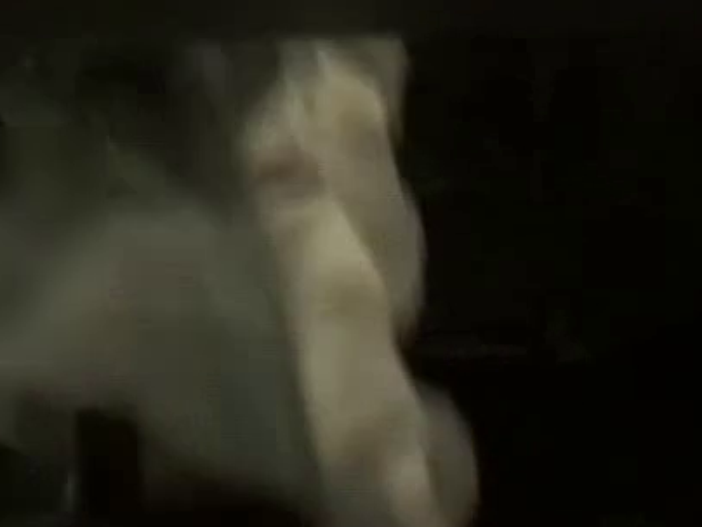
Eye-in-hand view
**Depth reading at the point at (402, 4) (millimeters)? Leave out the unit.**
92

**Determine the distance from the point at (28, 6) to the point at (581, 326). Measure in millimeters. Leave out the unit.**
393

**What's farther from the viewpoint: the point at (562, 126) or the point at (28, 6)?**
point at (562, 126)

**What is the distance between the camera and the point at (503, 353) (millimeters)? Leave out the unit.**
480

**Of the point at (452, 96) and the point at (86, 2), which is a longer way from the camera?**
point at (452, 96)

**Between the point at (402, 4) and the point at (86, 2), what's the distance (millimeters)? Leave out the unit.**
22

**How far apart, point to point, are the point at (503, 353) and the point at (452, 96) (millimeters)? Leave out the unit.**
94

